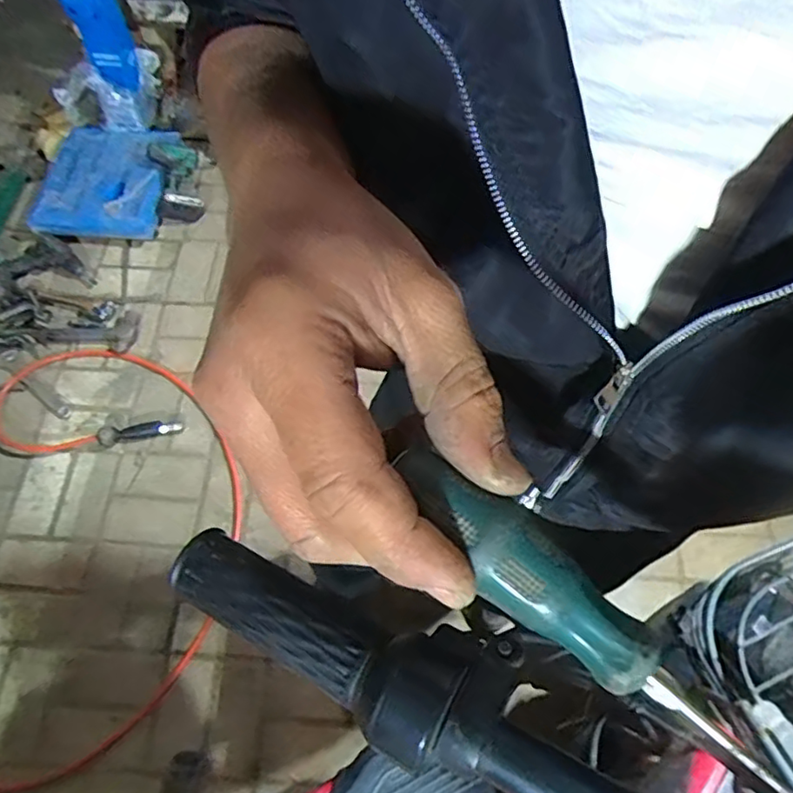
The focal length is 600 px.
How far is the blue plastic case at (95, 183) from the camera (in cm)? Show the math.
Endpoints: (29, 227), (178, 135)
Physical size ≈ 43.2 cm
Size in the image = √((178 - 29)² + (227 - 135)²) = 175 px
Distance from the camera = focal length × physical size / size in the image = 600 × 43.2 / 175 = 148.1 cm
